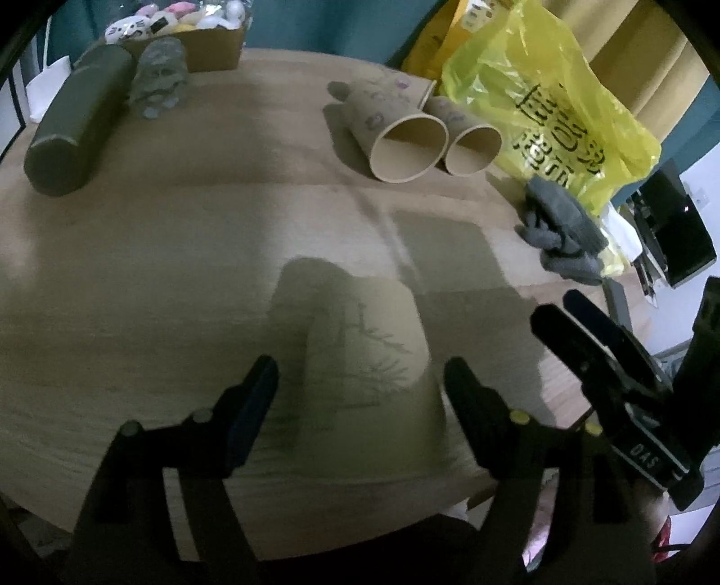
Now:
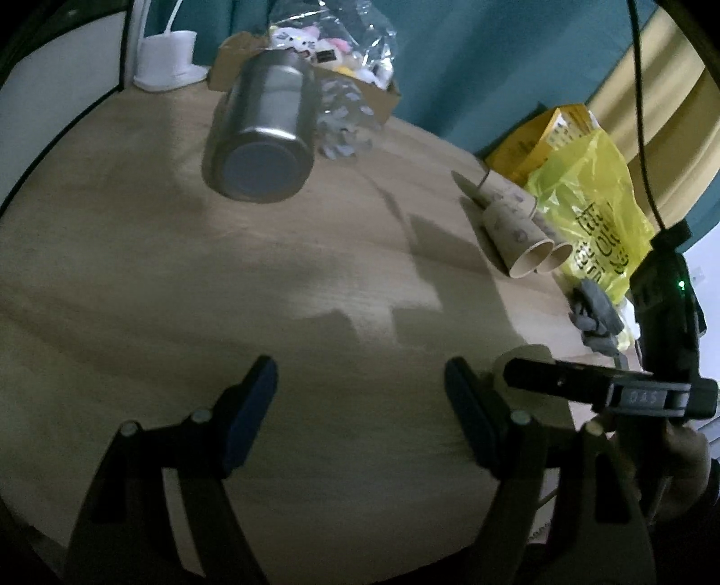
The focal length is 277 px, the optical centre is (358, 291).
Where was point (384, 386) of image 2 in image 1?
[125, 342]
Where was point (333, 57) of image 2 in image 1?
[165, 23]
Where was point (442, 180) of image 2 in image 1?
[310, 94]
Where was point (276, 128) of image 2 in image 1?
[47, 135]
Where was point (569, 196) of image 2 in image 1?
[498, 79]
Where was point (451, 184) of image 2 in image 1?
[322, 95]
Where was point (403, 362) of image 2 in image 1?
[149, 314]
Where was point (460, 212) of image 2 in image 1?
[319, 119]
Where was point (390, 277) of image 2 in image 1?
[161, 219]
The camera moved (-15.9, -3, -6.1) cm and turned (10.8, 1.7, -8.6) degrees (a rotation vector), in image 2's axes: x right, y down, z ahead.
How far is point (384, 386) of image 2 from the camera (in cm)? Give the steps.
In image 1: (125, 342)
Lens distortion: too large to triangulate
Depth by eye ≈ 16.7 cm
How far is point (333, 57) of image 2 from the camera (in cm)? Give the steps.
In image 1: (165, 23)
Lens distortion: too large to triangulate
Depth by eye ≈ 25.9 cm
